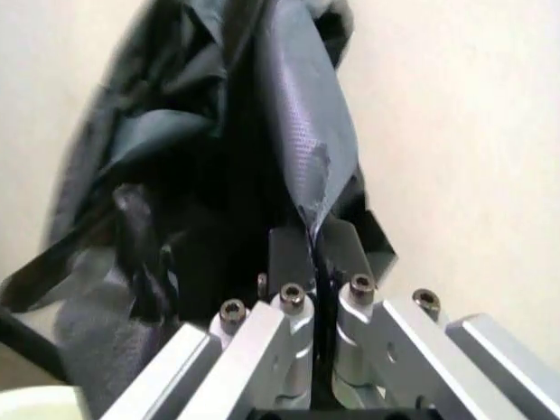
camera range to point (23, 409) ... 23.4 centimeters
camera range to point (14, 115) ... 41.4 centimeters
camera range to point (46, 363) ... 51.4 centimeters
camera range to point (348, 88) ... 32.4 centimeters
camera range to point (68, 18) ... 36.9 centimeters
